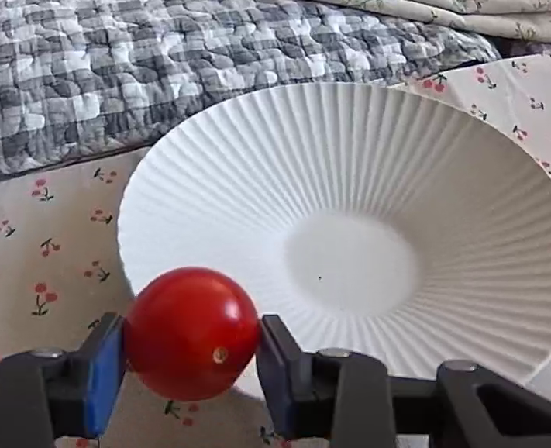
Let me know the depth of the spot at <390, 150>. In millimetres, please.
321 millimetres
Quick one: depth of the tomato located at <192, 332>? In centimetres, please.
13.4 centimetres
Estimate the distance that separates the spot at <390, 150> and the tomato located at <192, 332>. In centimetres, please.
21.5 centimetres
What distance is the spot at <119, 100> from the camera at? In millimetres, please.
343 millimetres
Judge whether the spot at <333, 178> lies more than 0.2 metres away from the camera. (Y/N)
Y
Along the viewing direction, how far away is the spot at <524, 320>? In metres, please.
0.227 metres
